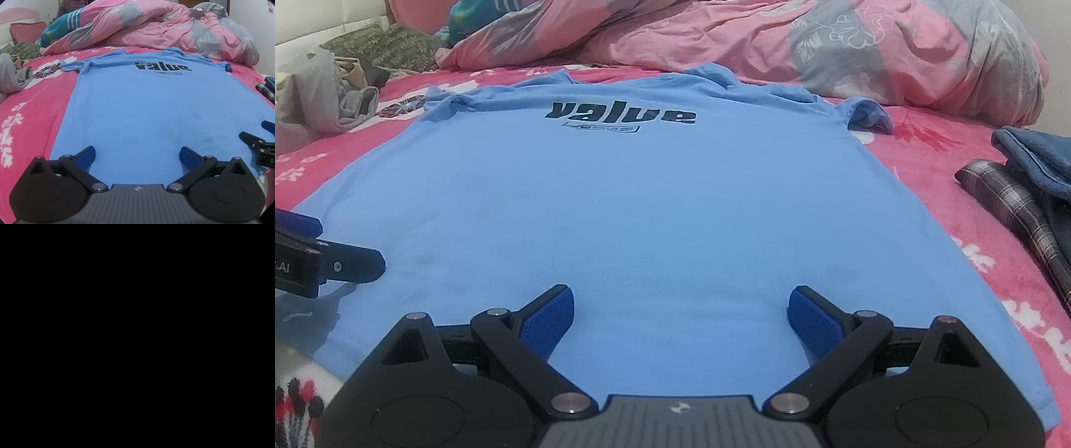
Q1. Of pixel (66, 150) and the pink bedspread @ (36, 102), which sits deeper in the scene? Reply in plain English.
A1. The pink bedspread @ (36, 102), I'd say.

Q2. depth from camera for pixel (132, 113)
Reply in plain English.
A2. Pixel (132, 113) sits about 7.7 inches away.

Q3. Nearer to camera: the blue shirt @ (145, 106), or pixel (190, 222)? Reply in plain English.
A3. It looks like pixel (190, 222) is nearer.

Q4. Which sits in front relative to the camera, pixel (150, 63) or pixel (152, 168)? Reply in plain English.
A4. Pixel (152, 168) is closest.

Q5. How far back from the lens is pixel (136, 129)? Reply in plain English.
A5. 6.7 inches, roughly.

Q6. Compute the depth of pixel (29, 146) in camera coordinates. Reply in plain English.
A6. I'd say 5.3 inches.

